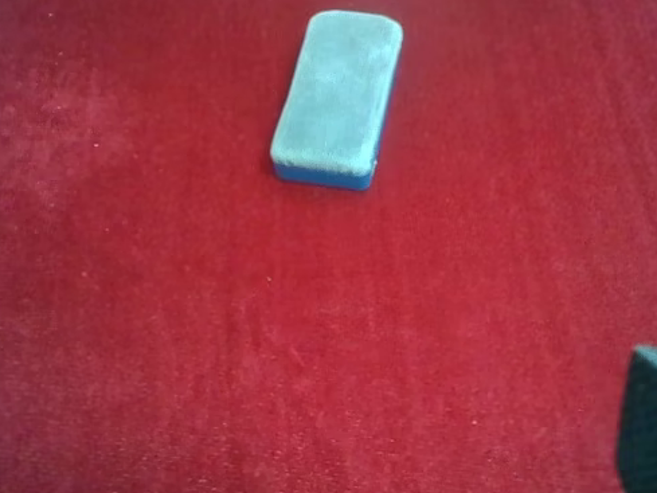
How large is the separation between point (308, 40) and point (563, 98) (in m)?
0.149

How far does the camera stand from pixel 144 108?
19.00 inches

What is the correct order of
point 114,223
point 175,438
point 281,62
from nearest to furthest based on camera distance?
1. point 175,438
2. point 114,223
3. point 281,62

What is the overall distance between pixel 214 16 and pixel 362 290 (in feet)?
0.719

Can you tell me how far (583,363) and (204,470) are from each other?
180 mm

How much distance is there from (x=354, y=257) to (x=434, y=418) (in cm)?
9.4

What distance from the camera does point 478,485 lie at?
356 millimetres

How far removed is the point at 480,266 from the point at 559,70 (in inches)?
5.71

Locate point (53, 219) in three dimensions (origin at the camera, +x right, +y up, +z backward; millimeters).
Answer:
(-147, 14, -442)

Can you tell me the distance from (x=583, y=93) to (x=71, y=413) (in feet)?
1.064

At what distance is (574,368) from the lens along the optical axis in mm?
384

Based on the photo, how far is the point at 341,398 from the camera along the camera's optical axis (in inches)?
14.95

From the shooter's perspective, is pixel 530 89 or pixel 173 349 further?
pixel 530 89

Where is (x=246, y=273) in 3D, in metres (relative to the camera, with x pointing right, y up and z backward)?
(-0.042, -0.014, -0.418)

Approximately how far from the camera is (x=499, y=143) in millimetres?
457

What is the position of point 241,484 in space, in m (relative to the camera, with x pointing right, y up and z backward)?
(-0.038, -0.104, -0.360)

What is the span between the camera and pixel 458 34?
1.654ft

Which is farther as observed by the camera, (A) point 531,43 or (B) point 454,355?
(A) point 531,43

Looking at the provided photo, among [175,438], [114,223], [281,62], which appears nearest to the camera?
[175,438]

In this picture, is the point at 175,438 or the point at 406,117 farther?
the point at 406,117

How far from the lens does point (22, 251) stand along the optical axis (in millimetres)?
432

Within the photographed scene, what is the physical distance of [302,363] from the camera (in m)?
0.390

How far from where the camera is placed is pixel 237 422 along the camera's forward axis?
376 mm
